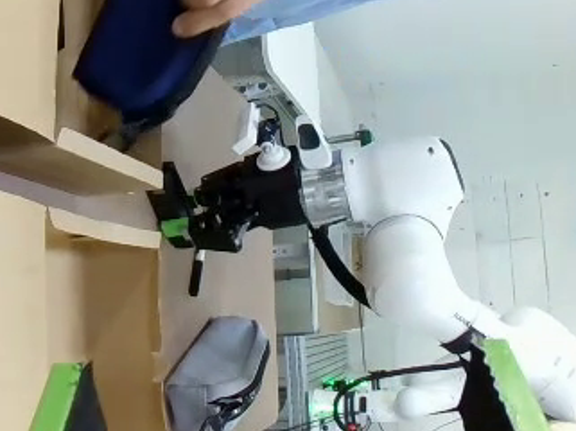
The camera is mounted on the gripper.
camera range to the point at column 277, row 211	0.74 meters
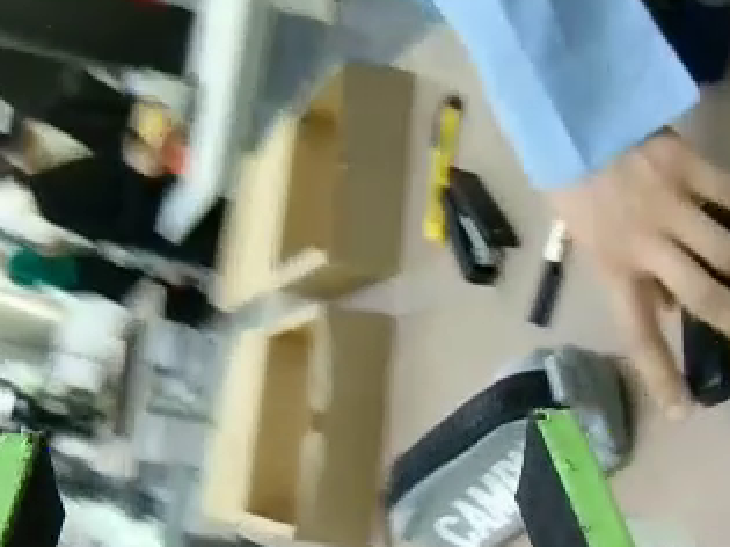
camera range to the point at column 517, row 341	0.66 meters
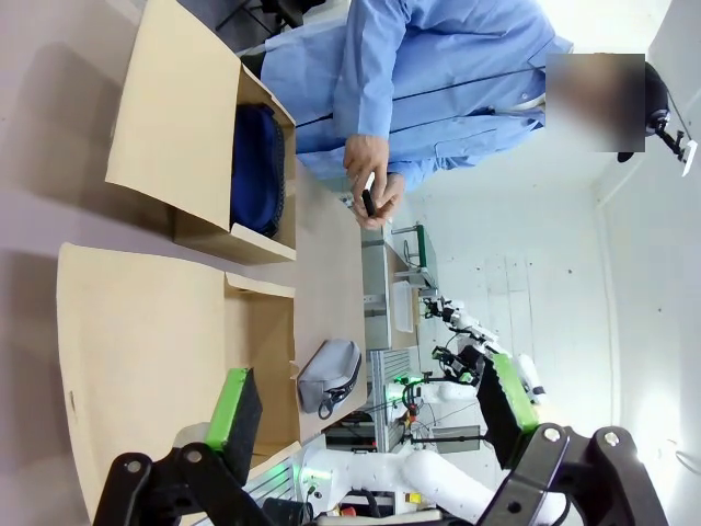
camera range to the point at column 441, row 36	0.66 meters
